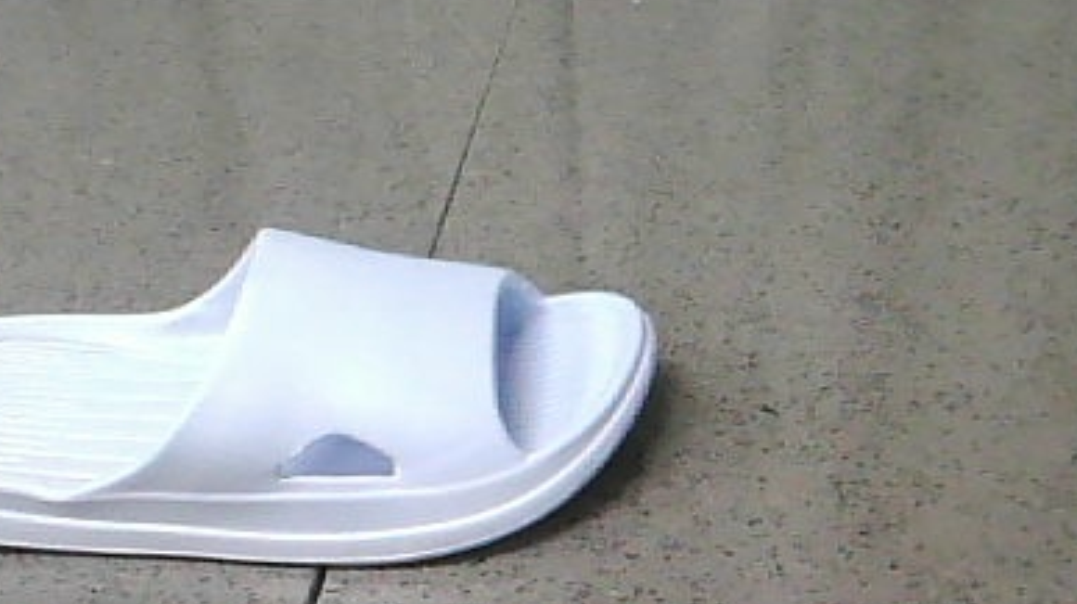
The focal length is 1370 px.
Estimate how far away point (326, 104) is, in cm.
62.2
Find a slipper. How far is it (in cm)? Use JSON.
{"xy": [349, 407], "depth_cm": 37.4}
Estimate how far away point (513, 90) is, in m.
0.622
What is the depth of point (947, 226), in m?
0.507
